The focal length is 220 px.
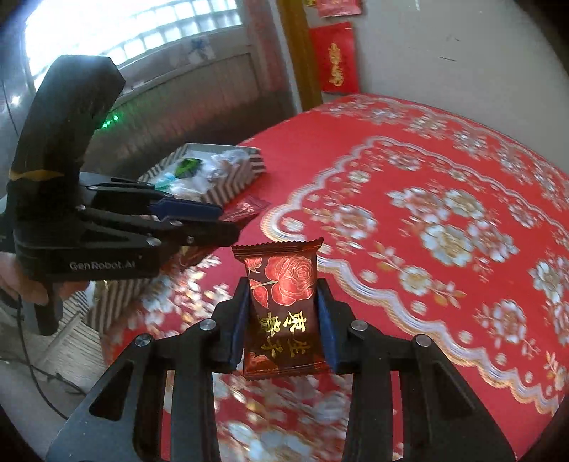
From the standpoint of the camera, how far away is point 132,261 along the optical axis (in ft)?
0.27

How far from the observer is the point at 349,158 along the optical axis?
299mm

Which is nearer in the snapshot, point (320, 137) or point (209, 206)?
point (209, 206)

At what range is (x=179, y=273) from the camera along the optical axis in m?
0.22

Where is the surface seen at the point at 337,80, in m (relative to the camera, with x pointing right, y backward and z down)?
(0.188, -0.596, -0.518)

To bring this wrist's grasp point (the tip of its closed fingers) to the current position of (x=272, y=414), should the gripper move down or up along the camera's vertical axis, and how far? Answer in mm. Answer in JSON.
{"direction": "down", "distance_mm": 90}

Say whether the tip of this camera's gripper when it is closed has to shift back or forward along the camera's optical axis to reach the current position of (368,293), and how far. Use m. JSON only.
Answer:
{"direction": "forward", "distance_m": 0.032}

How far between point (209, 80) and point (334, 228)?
0.57 meters

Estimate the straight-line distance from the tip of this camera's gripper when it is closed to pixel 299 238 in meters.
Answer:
0.09

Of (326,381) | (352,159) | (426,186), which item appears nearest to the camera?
(326,381)

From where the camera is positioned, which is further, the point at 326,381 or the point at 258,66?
the point at 258,66

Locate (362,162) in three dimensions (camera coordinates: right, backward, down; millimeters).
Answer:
(115, -287, -100)

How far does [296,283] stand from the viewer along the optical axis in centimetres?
10.6

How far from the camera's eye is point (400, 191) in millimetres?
231

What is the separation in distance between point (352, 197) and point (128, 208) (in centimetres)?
22.5

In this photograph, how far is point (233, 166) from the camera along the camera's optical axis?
0.967 feet

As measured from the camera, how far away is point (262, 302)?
104mm

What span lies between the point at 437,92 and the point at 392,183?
45.5 cm

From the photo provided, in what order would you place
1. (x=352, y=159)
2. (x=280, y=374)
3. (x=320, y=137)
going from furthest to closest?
1. (x=320, y=137)
2. (x=352, y=159)
3. (x=280, y=374)

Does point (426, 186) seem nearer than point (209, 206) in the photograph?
No

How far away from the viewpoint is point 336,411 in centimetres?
10.6

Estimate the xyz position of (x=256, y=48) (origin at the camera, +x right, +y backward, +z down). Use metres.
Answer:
(-0.080, -0.505, -0.580)

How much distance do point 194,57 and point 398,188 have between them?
1.929ft

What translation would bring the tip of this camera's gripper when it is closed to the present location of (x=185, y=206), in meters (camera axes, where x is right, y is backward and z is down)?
(-0.075, -0.025, -0.056)

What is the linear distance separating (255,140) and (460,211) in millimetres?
384

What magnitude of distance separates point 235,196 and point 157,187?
14.9 centimetres

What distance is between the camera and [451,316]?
0.13m
